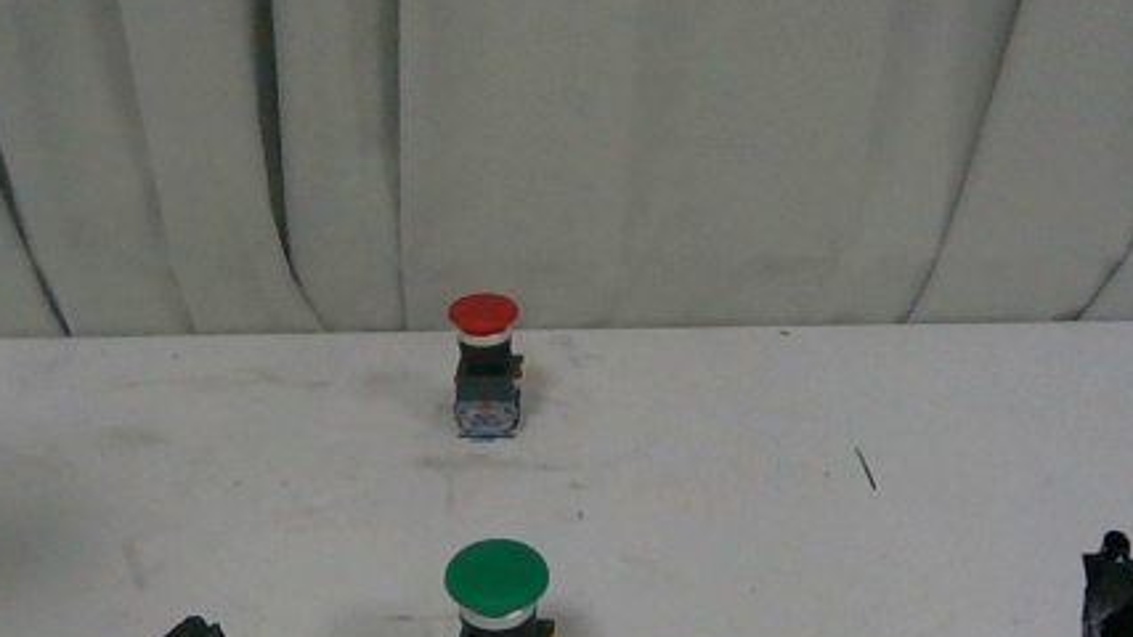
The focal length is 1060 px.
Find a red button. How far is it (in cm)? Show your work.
Location: (486, 311)
Endpoints: (449, 314), (518, 314)
Apparent span = 518 - 449 = 69 px
Real span ~ 3.7 cm
Distance from the camera = focal length * real span / apparent span = 1060 * 3.7 / 69 = 56.8 cm
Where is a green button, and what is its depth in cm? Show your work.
Location: (500, 577)
Endpoints: (447, 578), (547, 578)
Apparent span = 547 - 447 = 100 px
Real span ~ 3.6 cm
Distance from the camera = focal length * real span / apparent span = 1060 * 3.6 / 100 = 38.2 cm
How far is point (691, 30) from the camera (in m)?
0.58
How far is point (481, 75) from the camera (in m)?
0.59
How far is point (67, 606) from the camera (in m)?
0.49
